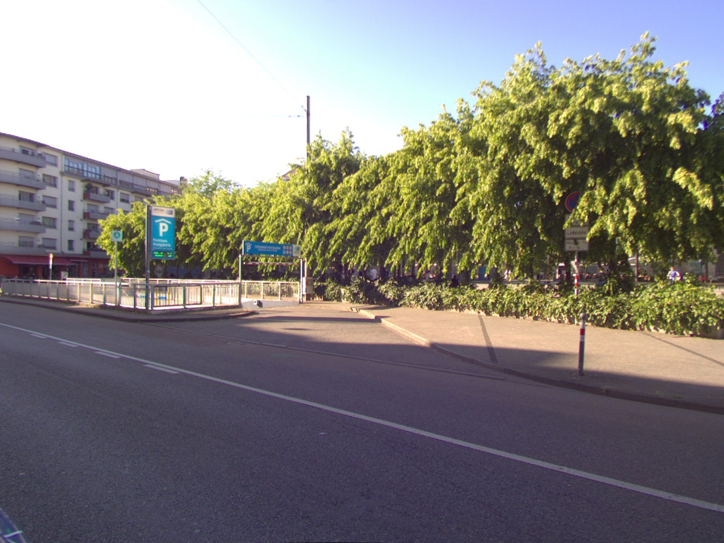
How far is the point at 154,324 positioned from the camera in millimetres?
14203

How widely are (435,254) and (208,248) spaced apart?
20771mm

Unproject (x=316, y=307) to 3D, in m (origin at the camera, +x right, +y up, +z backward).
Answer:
(-2.17, -1.67, -21.45)

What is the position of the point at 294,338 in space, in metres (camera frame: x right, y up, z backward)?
(-1.70, -1.65, -11.30)

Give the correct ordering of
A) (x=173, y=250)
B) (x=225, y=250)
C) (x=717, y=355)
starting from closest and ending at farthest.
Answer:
1. (x=717, y=355)
2. (x=173, y=250)
3. (x=225, y=250)

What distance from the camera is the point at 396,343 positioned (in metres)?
10.4

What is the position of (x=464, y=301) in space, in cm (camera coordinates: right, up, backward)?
(360, -103, -1626)

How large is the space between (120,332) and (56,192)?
61.3 meters

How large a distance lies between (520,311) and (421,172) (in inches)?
226

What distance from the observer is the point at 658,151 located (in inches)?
458

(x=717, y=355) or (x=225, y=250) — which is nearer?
(x=717, y=355)

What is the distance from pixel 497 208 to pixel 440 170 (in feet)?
8.51

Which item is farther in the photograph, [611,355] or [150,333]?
[150,333]

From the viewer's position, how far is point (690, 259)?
11.5m

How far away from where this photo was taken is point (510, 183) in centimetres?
1349

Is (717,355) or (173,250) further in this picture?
(173,250)

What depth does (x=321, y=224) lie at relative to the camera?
2182 cm

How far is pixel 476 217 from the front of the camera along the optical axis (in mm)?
15324

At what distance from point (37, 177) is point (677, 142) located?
69205 mm

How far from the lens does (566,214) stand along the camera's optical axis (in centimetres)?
1375

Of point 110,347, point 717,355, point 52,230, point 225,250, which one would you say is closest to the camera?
point 717,355

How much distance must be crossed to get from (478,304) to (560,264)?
9.59 ft

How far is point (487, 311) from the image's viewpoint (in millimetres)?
15764
